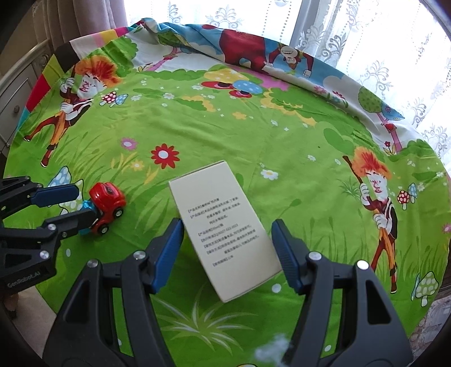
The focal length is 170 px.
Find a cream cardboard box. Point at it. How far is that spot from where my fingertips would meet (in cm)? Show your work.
Where the fingertips would meet: at (229, 224), depth: about 12.9 cm
Cream cardboard box: at (234, 247), depth: about 10.6 cm
Ahead = object depth - fingertip depth = 10.6 - 12.9 = -2.3 cm
Right of the fingertips: about 0.3 cm
Down from the fingertips: about 1.0 cm
Distance = sqrt(ahead^2 + right^2 + down^2) = sqrt((-2.3)^2 + 0.3^2 + 1.0^2) = 2.5 cm
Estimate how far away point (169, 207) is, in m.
0.17
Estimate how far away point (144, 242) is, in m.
0.15
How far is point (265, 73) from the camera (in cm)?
32.6
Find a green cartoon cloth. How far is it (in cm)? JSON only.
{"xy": [165, 102], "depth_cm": 24.8}
